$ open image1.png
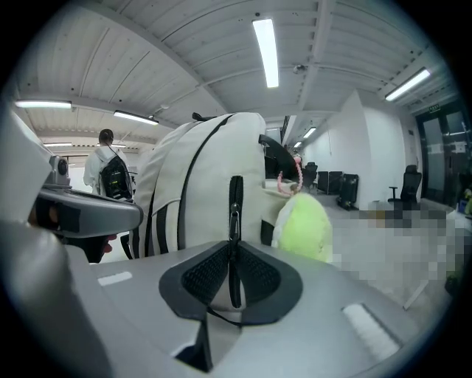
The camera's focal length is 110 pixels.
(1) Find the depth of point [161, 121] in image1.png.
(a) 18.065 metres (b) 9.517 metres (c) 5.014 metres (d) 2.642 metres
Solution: (d)
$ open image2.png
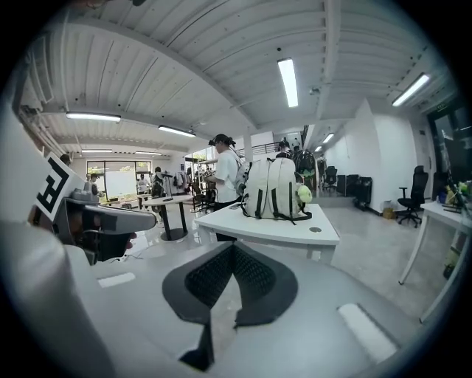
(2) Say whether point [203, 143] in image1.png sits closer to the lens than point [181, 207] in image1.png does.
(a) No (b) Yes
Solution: (a)
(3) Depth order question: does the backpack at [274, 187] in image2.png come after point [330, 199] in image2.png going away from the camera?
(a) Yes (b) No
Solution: (b)
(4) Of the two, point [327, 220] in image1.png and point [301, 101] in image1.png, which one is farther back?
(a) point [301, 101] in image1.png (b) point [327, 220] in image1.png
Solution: (a)
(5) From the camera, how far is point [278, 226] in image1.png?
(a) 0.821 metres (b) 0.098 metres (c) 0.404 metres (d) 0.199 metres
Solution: (b)
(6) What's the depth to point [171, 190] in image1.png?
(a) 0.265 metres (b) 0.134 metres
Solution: (b)
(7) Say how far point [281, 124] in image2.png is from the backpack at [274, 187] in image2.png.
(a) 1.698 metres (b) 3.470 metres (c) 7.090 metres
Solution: (b)
